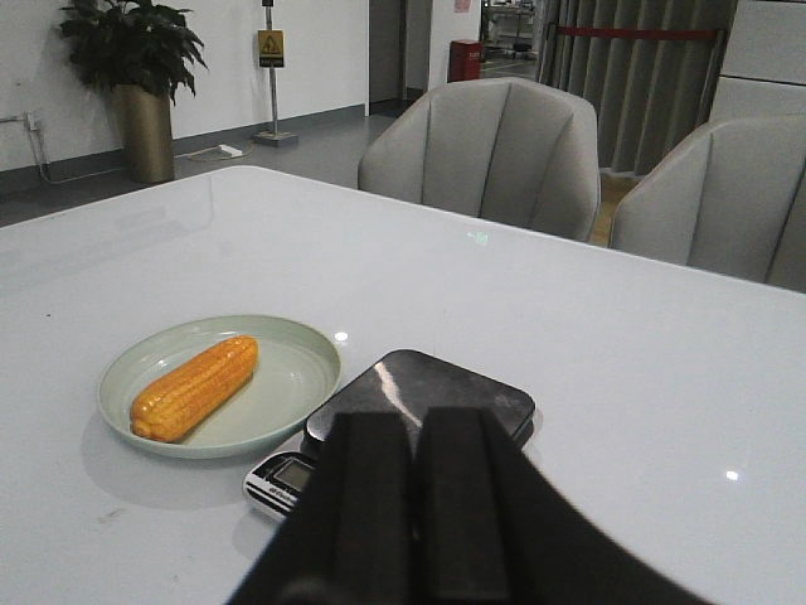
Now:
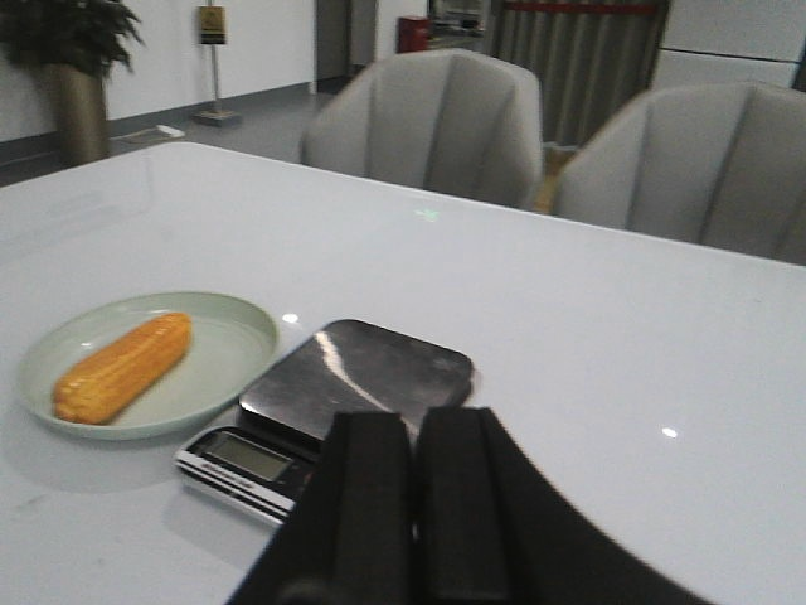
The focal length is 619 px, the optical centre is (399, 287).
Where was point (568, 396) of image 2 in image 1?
[628, 437]
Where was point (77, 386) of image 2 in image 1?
[154, 404]
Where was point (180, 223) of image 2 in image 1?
[245, 247]
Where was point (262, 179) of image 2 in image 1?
[322, 204]
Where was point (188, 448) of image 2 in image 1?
[256, 471]
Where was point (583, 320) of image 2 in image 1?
[643, 359]
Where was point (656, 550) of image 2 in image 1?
[720, 602]
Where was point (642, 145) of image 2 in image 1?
[704, 178]
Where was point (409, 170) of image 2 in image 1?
[465, 198]
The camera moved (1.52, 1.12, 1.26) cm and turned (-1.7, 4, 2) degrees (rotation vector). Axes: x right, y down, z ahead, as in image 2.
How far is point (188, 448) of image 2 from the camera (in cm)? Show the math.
Match in image 1: (256, 471)
Lens distortion: small
Without the rotation = (256, 471) rotated by (1.7, -4, -2) degrees = (217, 460)
Parallax in x = 217 - 188 = 29 px
Pixels from centre = 217 - 399 = -182 px
Depth = (focal length * move right - pixels from centre * move ahead) / parallax = (619 * 1.52 - (-182) * 1.26) / 29 = (940.88 - (-229.32)) / 29 = 1170.2 / 29 = 40.4 cm
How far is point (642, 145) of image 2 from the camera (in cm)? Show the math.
Match in image 1: (704, 178)
Lens distortion: small
Without the rotation = (704, 178) rotated by (1.7, -4, -2) degrees = (649, 153)
Parallax in y = 153 - 145 = 8 px, too small to triangulate
Estimated depth ≈ 105.8 cm
